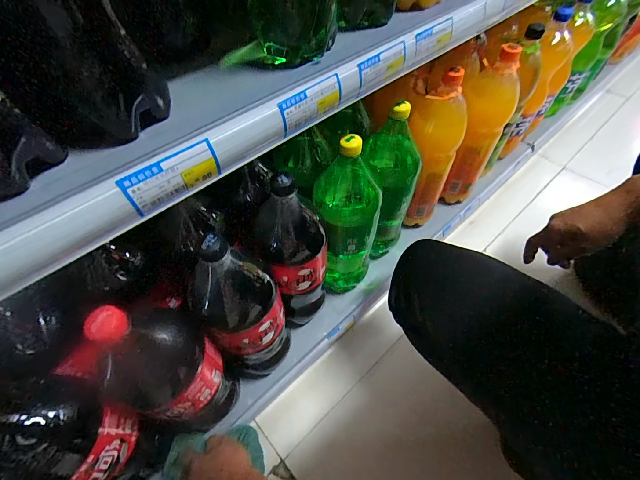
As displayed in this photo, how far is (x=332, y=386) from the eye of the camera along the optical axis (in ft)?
2.22

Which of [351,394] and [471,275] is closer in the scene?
[471,275]

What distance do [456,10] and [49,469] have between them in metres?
0.62

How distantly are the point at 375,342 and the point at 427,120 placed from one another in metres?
0.49

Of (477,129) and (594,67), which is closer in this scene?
(477,129)

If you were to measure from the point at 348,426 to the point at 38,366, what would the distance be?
20.97 inches

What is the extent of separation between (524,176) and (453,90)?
0.75 metres

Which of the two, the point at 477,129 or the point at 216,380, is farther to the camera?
the point at 477,129

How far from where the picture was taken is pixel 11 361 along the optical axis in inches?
12.57

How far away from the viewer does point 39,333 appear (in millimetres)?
338

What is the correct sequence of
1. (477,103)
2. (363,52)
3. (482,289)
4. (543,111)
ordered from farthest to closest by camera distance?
(543,111), (477,103), (482,289), (363,52)

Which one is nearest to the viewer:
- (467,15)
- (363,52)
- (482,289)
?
(363,52)

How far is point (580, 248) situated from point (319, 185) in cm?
37.3

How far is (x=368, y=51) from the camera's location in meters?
0.31

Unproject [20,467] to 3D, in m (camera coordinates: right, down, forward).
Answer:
(-0.254, 0.193, 0.266)

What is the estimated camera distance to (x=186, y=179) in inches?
9.73

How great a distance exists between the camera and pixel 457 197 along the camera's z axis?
2.375ft

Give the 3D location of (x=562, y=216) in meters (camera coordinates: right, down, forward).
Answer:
(0.331, -0.032, 0.428)

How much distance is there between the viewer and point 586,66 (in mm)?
786

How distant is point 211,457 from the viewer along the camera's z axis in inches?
16.42

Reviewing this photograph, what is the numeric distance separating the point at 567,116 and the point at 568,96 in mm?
392

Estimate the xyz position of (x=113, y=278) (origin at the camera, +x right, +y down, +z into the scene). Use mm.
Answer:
(-251, 46, 381)

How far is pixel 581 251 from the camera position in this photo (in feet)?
1.38
